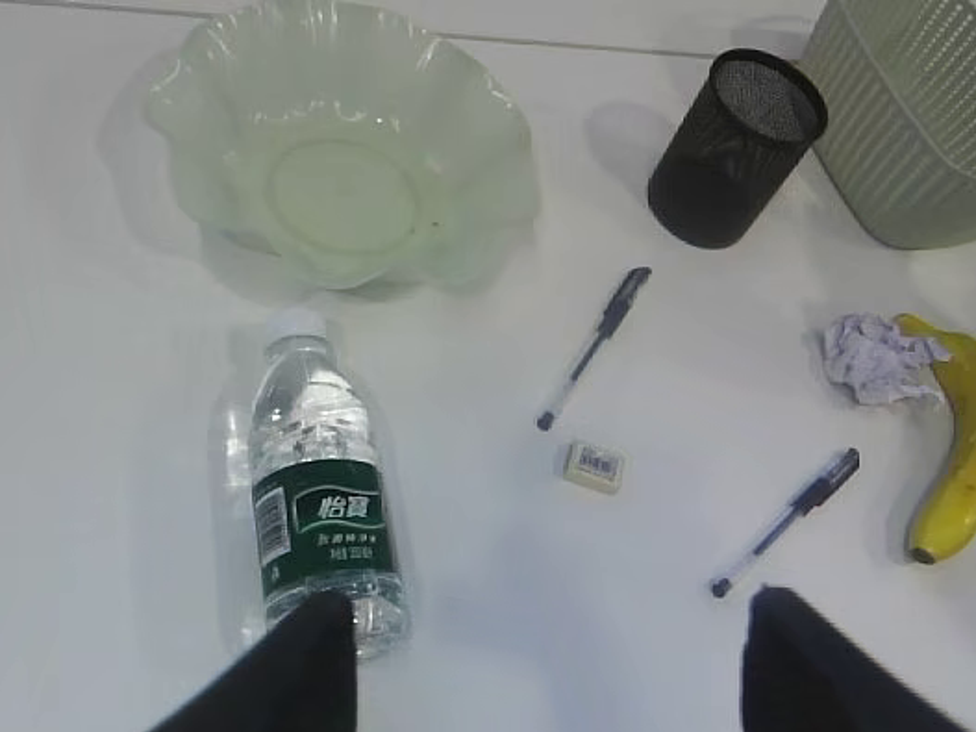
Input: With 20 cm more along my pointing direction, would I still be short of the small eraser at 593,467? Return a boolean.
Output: true
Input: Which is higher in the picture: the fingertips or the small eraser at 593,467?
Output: the small eraser at 593,467
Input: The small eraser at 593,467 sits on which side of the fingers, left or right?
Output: right
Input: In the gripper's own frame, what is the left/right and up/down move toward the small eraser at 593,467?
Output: 2.8 cm to the right; 13.9 cm down
